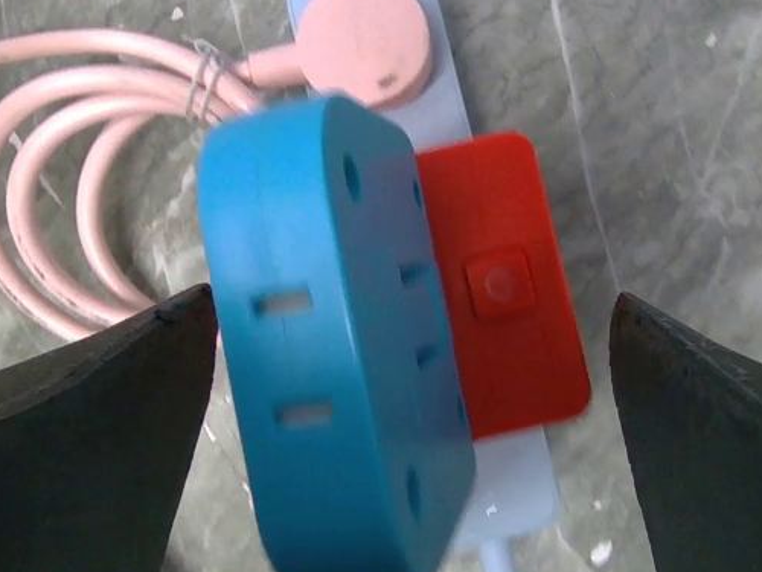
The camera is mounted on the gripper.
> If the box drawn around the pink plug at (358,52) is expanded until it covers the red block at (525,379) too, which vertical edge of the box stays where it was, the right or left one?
left
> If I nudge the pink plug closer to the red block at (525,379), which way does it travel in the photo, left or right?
right
